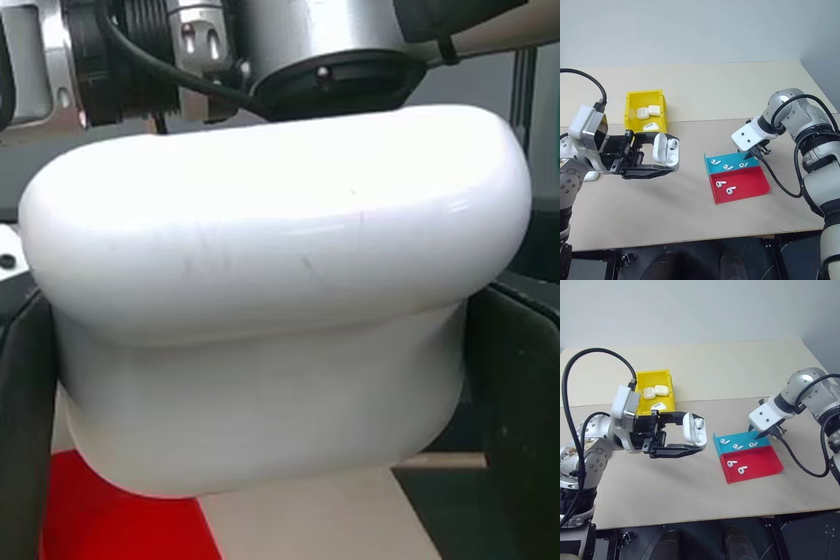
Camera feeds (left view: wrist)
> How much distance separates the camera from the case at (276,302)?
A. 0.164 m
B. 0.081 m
B
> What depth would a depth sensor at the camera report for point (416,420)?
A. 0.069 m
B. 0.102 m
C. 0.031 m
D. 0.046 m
B
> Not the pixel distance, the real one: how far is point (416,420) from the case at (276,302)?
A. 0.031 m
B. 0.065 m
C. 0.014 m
A
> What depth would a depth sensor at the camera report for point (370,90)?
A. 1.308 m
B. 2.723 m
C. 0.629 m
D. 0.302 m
D
